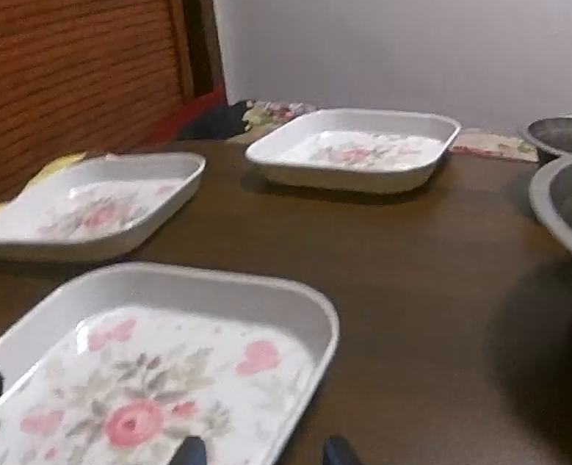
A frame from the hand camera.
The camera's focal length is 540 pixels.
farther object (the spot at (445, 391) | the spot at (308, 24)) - The spot at (308, 24)
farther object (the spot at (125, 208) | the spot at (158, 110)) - The spot at (158, 110)
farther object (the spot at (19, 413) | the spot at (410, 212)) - The spot at (410, 212)
